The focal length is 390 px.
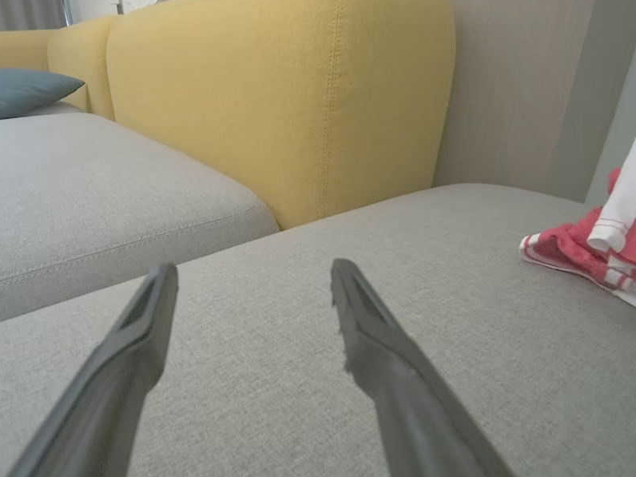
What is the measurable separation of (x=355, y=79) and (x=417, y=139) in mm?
184

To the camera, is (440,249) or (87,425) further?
(440,249)

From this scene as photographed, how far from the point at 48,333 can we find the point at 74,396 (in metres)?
0.251

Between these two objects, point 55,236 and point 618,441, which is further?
point 55,236

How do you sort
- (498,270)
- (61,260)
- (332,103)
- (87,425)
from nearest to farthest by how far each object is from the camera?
(87,425) < (498,270) < (61,260) < (332,103)

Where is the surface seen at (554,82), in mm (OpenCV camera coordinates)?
(351, -234, 637)

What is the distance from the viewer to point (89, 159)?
2.194 feet

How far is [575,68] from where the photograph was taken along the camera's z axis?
2.017ft

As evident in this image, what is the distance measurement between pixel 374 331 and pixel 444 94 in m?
0.706

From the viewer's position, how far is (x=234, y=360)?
0.768 ft

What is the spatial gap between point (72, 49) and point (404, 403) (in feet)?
6.558

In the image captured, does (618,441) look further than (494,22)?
No

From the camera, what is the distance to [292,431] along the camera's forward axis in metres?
0.195

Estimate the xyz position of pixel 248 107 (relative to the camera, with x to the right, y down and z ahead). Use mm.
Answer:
(-122, -230, 672)

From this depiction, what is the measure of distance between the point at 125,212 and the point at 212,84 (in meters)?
0.364

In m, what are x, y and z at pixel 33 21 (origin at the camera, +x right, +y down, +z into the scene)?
(-2.156, -1.682, 2.626)

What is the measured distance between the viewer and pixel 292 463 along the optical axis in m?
0.181

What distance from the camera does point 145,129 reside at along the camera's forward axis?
1082mm

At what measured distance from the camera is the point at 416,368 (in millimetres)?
73

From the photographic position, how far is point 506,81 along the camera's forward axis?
679mm

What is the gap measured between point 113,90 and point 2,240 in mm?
1058

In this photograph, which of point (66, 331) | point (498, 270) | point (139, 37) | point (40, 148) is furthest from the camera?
point (139, 37)

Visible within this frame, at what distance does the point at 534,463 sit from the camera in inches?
7.74
